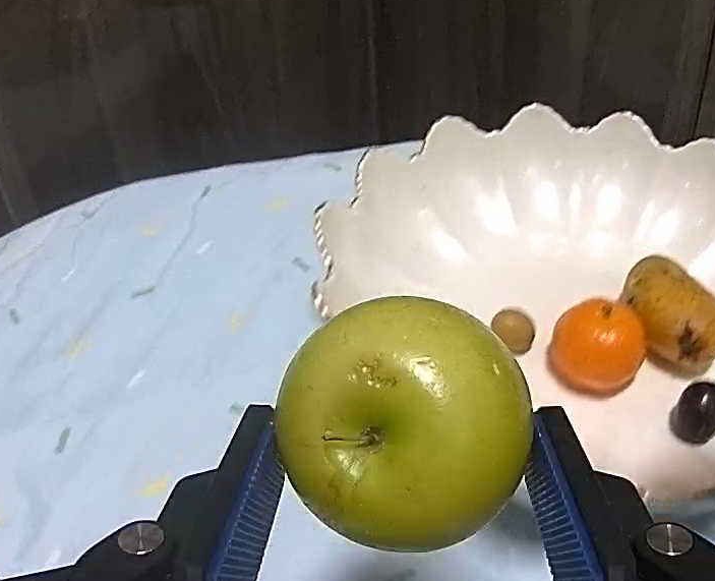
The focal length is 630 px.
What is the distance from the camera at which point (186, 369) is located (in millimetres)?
329

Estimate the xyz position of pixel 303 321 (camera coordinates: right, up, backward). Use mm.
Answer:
(-31, -17, -353)

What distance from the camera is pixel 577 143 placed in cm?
38.4

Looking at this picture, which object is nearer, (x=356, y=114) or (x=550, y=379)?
(x=550, y=379)

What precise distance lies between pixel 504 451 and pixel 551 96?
0.528 metres

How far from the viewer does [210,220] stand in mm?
430

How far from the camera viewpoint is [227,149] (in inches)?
24.53

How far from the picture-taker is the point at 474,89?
62.4 cm

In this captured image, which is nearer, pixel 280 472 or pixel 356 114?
pixel 280 472

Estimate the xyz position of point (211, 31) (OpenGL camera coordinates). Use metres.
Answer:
(-0.141, 0.241, -0.540)

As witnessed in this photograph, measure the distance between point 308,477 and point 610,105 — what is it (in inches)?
20.31

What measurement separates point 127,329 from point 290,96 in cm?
38.0

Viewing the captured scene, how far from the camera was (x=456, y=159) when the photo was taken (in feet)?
1.247

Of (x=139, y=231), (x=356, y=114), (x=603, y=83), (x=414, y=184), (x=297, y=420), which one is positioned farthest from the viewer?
(x=356, y=114)

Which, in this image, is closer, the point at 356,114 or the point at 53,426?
the point at 53,426

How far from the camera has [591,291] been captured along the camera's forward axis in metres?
0.352

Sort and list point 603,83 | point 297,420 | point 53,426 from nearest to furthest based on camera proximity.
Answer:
point 297,420 → point 53,426 → point 603,83

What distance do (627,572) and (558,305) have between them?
28.7 cm

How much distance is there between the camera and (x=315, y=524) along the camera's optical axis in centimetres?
26.0

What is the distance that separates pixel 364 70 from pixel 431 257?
419mm

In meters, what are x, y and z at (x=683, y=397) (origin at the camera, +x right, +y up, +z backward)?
(0.150, -0.051, -0.259)

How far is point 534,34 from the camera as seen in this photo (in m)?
0.533

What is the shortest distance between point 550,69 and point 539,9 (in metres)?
0.059
